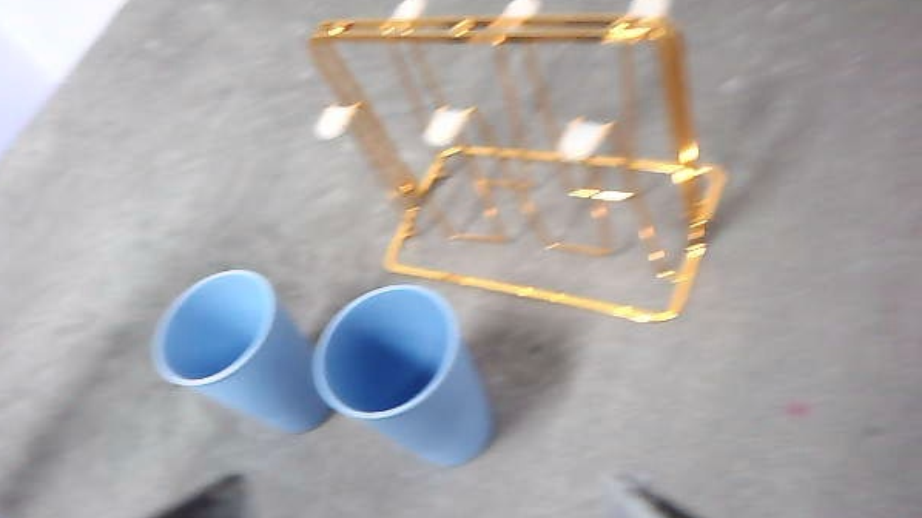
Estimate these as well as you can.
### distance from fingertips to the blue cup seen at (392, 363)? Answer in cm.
31.1 centimeters, roughly.

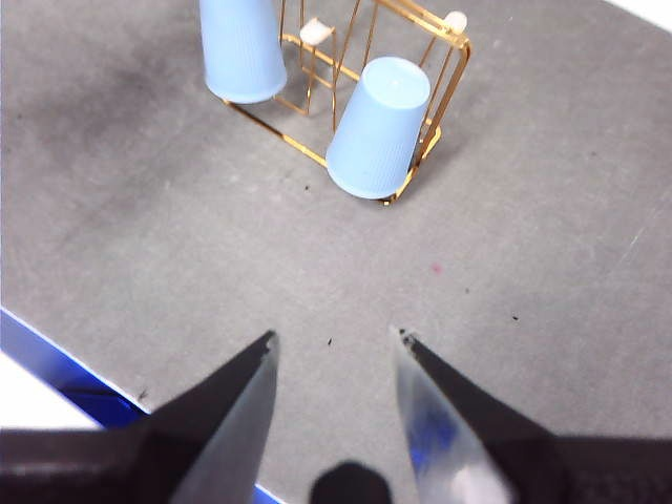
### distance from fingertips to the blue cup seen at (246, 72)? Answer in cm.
37.0 centimeters, roughly.

